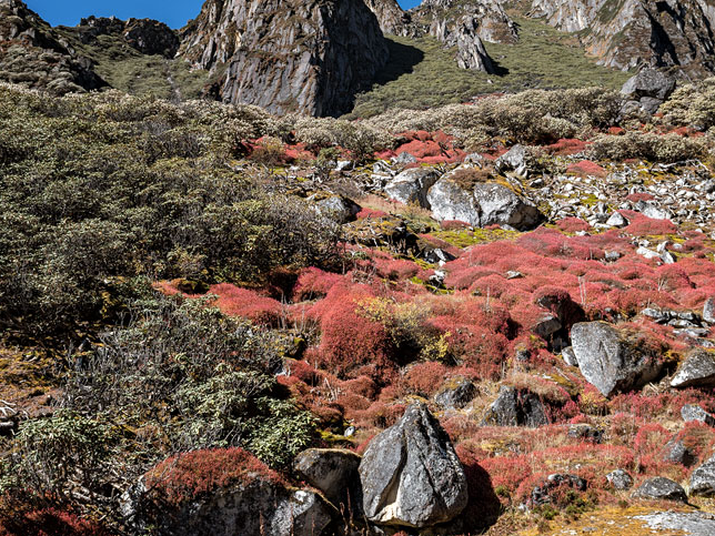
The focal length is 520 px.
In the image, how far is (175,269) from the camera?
19.8 metres

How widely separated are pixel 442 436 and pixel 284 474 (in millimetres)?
3236

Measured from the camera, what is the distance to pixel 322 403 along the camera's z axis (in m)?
13.9

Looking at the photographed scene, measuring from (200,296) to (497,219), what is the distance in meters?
22.0

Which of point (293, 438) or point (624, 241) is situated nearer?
point (293, 438)

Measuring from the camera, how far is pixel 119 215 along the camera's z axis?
64.9 ft

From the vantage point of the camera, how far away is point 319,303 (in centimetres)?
1892

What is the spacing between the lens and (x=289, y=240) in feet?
76.3

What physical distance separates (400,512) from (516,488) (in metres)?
2.77

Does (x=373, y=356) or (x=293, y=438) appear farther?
(x=373, y=356)

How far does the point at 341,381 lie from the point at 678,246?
2191cm

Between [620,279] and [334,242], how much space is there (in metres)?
13.3

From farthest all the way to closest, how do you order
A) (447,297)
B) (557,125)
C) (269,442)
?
(557,125) > (447,297) > (269,442)

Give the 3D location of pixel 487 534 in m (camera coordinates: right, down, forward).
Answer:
(2.56, 5.20, 9.98)

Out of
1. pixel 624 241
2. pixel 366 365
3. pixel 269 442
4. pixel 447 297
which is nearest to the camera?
pixel 269 442

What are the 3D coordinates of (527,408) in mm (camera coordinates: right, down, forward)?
(4749, 3909, 14049)

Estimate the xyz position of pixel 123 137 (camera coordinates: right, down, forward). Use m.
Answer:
(-13.36, -7.56, 30.59)

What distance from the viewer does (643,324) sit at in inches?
715

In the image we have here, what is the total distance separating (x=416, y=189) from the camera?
36.6 meters

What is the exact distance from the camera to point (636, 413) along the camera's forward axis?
46.6 ft

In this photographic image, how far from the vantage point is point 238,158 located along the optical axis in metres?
41.2

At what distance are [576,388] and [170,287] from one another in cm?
1385

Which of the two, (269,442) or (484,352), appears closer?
(269,442)
